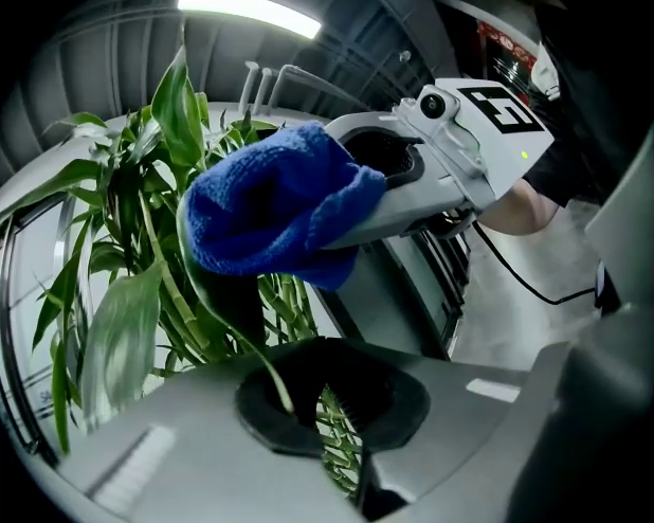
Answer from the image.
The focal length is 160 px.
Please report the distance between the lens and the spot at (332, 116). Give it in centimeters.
About 199.5 centimeters
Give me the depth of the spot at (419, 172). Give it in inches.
About 3.9 inches
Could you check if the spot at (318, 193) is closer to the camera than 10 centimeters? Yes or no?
Yes
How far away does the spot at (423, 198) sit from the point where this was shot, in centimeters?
About 9.7 centimeters
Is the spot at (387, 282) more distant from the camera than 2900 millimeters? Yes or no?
No
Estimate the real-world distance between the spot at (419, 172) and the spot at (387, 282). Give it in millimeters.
About 1173 millimeters
